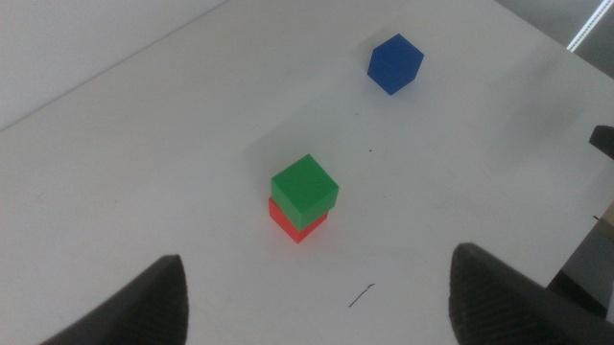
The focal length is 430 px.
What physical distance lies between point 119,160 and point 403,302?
396 millimetres

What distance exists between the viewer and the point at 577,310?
8.2 cm

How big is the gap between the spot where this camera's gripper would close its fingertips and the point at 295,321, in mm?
380

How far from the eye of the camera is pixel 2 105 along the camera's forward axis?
1.799 ft

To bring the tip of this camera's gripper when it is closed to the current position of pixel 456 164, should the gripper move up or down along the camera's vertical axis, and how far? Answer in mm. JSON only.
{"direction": "up", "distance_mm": 42}

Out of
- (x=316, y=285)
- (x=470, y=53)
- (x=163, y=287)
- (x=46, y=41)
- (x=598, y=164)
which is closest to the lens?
(x=163, y=287)

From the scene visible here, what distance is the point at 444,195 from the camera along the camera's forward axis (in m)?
0.554

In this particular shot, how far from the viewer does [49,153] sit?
0.568 metres

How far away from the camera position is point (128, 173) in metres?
0.558

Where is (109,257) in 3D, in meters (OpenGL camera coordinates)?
(-0.233, -0.095, -0.504)

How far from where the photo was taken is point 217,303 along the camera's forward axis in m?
0.482

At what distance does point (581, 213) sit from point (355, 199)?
0.932ft

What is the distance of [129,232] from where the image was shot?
1.704 ft

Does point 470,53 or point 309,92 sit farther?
point 470,53

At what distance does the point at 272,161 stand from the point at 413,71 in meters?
0.234

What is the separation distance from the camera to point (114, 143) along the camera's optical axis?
580 mm

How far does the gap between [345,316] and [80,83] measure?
47.6cm

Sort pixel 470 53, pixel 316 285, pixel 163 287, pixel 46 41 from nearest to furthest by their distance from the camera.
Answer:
pixel 163 287 → pixel 316 285 → pixel 46 41 → pixel 470 53

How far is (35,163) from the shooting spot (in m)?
0.561

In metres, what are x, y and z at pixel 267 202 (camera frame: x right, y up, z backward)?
(-0.056, -0.035, -0.544)

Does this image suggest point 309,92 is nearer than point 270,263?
No

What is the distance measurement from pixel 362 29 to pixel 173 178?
37.9cm

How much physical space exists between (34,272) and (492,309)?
53.8cm

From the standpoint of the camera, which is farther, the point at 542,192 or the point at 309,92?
the point at 309,92

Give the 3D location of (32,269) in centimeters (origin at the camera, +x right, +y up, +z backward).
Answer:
(-31.7, -10.8, -49.4)

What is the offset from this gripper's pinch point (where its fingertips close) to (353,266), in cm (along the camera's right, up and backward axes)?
(4.5, -7.9, -38.7)

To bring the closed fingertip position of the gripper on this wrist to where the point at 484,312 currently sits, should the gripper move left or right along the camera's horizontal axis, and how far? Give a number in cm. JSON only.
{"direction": "right", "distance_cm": 3.5}
